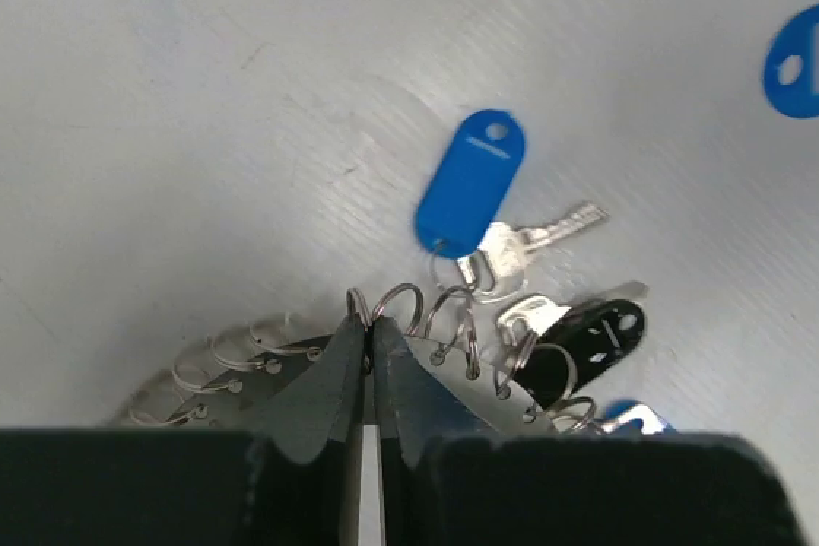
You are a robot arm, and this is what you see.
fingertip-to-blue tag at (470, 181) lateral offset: 30 millimetres right
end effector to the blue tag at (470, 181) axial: 48 millimetres
